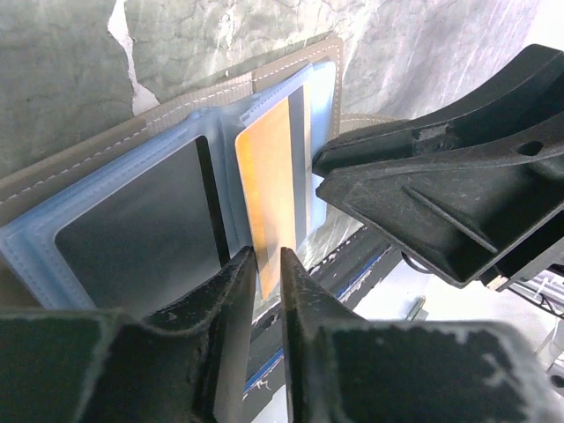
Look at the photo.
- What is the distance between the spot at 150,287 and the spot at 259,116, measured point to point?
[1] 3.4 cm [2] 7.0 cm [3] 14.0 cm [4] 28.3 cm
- 2
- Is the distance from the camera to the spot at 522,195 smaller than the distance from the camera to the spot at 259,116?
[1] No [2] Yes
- 1
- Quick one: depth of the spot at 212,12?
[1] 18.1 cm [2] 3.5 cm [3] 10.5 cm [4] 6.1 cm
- 3
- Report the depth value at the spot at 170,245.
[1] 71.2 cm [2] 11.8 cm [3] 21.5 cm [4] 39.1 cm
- 2
